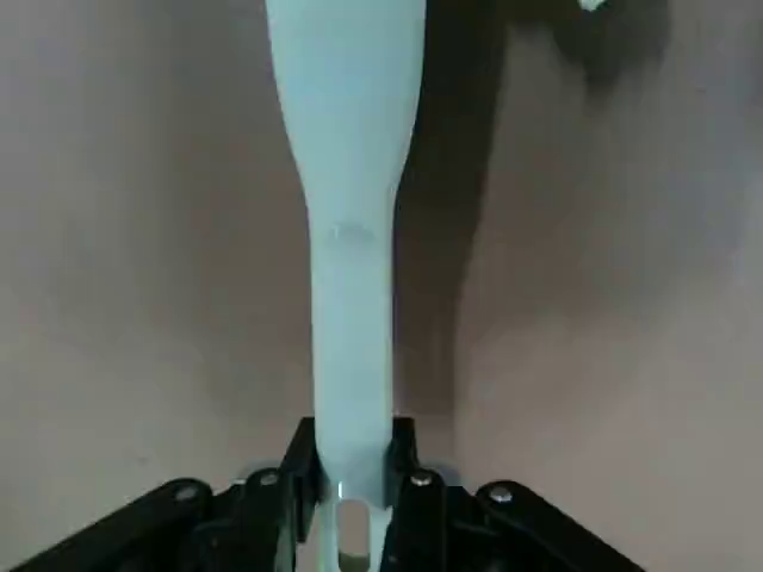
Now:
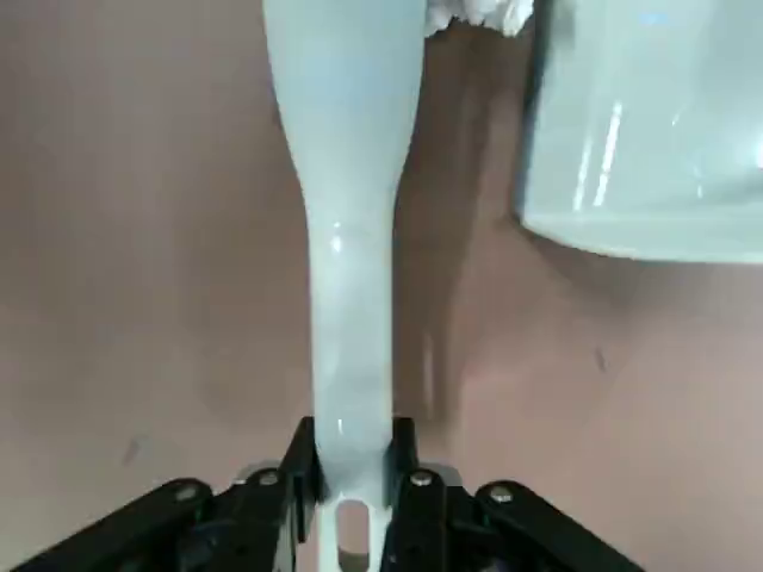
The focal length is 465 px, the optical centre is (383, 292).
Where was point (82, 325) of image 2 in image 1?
[270, 305]
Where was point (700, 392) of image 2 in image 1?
out of view
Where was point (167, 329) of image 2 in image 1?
hidden
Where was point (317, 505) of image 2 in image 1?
moved
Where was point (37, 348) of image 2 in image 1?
[223, 327]
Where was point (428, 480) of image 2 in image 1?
on the gripper
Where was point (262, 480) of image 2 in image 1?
on the gripper
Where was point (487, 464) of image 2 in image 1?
[669, 456]
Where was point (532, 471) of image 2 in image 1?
[716, 465]
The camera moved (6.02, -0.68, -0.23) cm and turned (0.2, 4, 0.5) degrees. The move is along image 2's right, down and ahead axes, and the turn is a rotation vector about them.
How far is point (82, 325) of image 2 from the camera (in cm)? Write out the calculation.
Same point in image 1: (270, 305)
Lens distortion: small
Without the rotation = (270, 305) rotated by (-0.2, -4, -0.5) degrees = (235, 308)
Shift in x = 235 - 82 = 153 px
Pixels from centre = 235 - 383 = -148 px
Depth = (focal length · move right - pixels from centre · move ahead) / shift = (465 · 6.02 - (-148) · (-0.23)) / 153 = (2799.3 - 34.04) / 153 = 2765.26 / 153 = 18.1 cm
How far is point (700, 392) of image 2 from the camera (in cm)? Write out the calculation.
Same point in image 1: out of view, so can't triangulate
Depth by eye ≈ 19.0 cm
